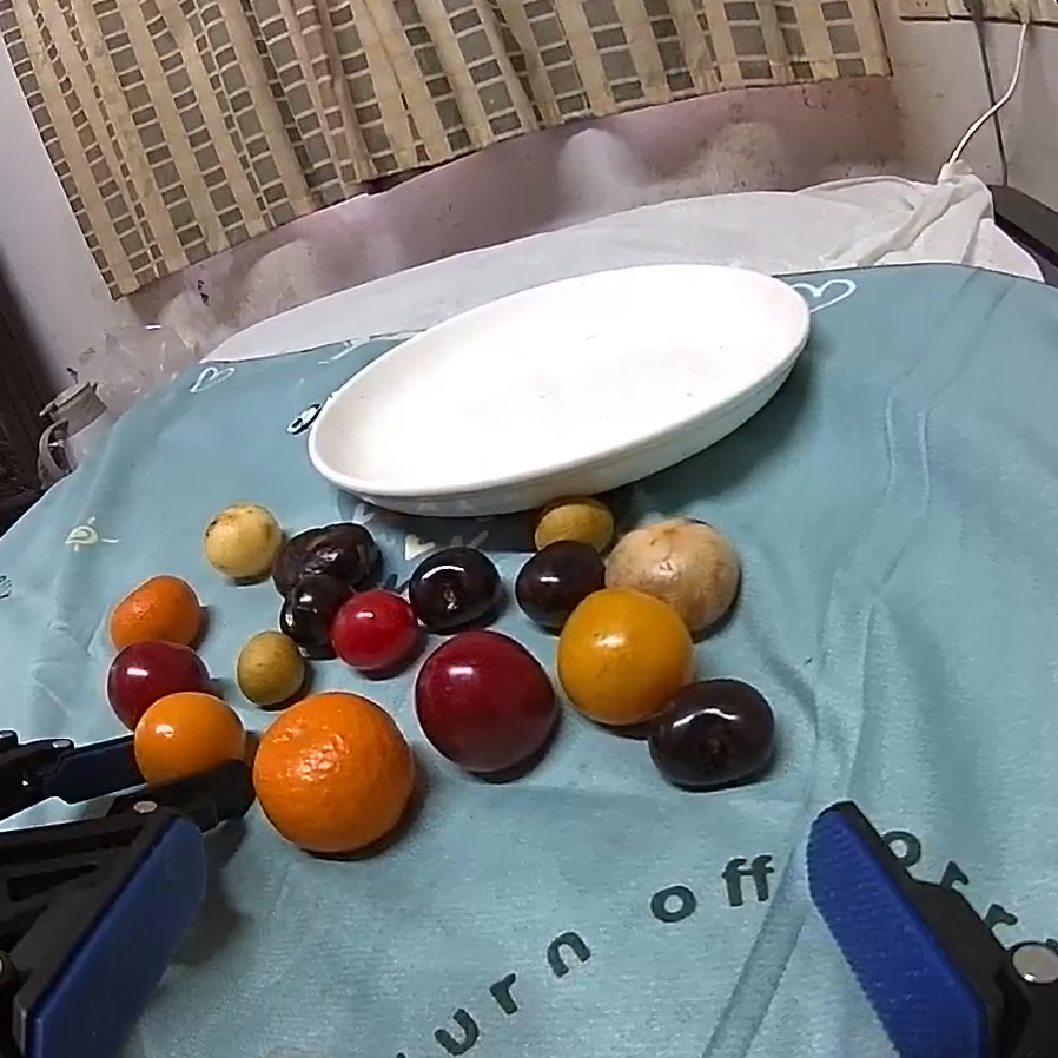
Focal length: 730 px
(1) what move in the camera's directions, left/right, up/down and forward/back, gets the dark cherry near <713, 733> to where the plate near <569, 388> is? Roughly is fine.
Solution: 1 inch to the left; 6 inches up; 8 inches forward.
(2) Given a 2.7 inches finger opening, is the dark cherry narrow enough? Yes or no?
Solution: Yes.
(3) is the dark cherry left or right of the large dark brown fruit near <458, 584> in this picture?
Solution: Right.
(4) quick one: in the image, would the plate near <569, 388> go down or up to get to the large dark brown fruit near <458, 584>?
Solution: Down.
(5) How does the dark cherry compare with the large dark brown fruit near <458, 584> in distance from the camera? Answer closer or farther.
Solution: Closer.
